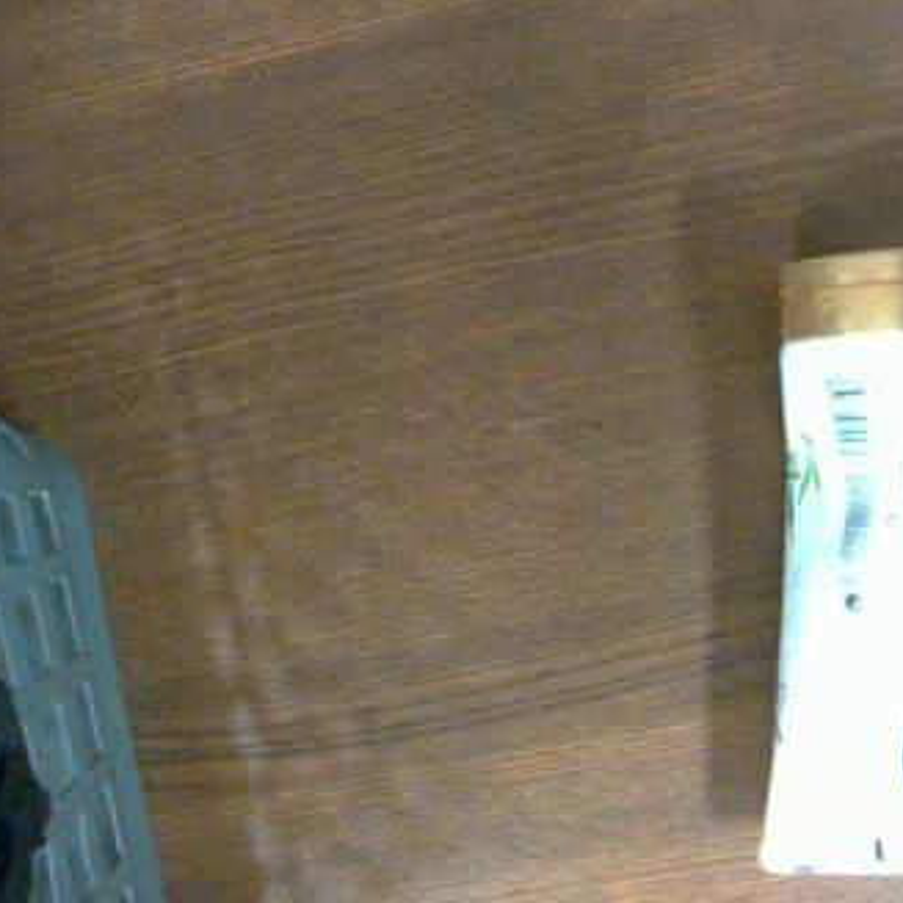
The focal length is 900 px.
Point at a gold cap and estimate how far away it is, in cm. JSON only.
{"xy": [851, 294], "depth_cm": 29.3}
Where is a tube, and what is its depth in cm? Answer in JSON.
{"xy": [871, 630], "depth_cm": 29.6}
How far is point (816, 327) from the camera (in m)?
0.30
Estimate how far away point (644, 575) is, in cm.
33.8
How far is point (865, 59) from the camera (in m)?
0.33
